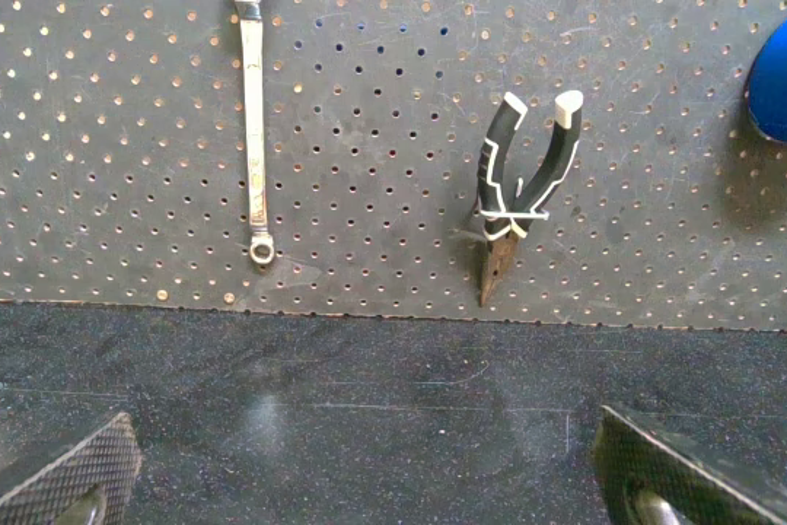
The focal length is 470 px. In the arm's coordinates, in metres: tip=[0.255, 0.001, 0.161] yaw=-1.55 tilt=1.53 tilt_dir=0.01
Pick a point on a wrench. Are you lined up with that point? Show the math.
Wrench: pixel (261, 228)
Going straight down, the gripper lands: below the image
Gap right in the image ≈ -0.077 m
Gap up in the image ≈ 0.247 m
Image right, in the arm's axes = (cos(yaw), sin(yaw)) = (cos(-1.55), sin(-1.55)) = (0.021, -1.000)
Image up, in the arm's axes = (-sin(yaw), cos(yaw)) = (1.000, 0.021)
Move = gap right × image right + gap up × image up = -0.077 × (0.021, -1.000) + 0.247 × (1.000, 0.021) = (0.245, 0.082) m
Goal = tip + move = (0.255, 0.001) + (0.245, 0.082) = (0.500, 0.083) m
Length of the move = √(0.245² + 0.082²) = 0.258 m
Lined up (within 0.02 m)? 0.258 ≥ 0.02, so no
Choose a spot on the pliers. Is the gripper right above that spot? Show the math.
Pliers: pixel (513, 199)
Going straight down, the gripper lands: below the image
Gap right in the image ≈ 0.102 m
Gap up in the image ≈ 0.256 m
Image right, in the arm's axes = (cos(yaw), sin(yaw)) = (cos(-1.55), sin(-1.55)) = (0.021, -1.000)
Image up, in the arm's axes = (-sin(yaw), cos(yaw)) = (1.000, 0.021)
Move = gap right × image right + gap up × image up = 0.102 × (0.021, -1.000) + 0.256 × (1.000, 0.021) = (0.258, -0.097) m
Goal = tip + move = (0.255, 0.001) + (0.258, -0.097) = (0.513, -0.096) m
Length of the move = √(0.258² + (-0.097)²) = 0.276 m
Lined up (within 0.02 m)? 0.276 ≥ 0.02, so no
